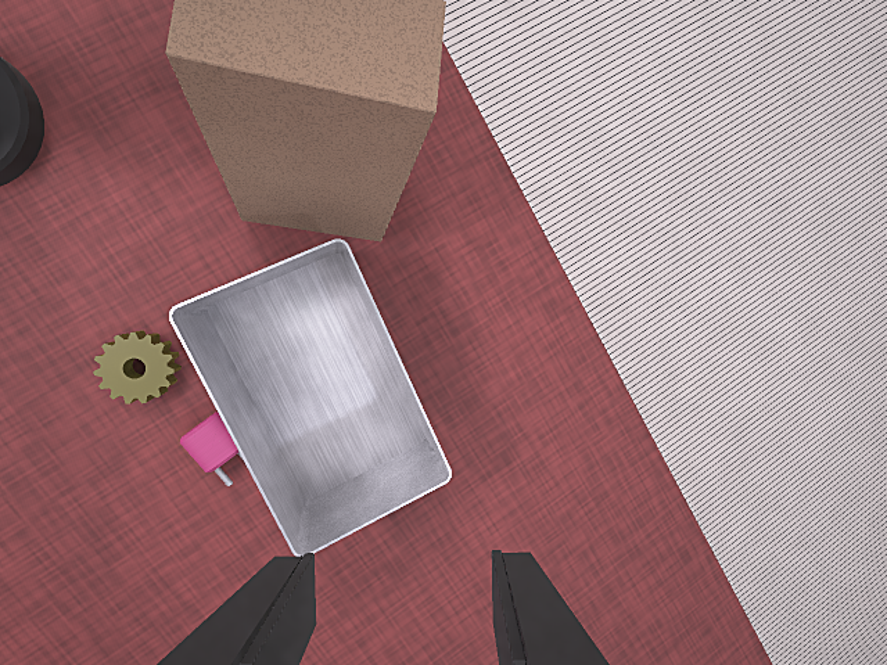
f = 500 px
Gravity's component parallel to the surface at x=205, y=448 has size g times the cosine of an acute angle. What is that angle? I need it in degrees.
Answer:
approximately 88°
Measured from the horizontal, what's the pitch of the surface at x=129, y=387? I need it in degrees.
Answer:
approximately 0°
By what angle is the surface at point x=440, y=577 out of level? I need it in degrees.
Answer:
approximately 0°
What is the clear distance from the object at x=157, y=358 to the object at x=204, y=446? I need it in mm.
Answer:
approximately 31 mm
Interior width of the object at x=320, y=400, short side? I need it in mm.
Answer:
approximately 101 mm
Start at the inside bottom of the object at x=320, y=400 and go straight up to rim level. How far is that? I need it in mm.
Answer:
approximately 82 mm
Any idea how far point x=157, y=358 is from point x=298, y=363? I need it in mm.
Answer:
approximately 90 mm
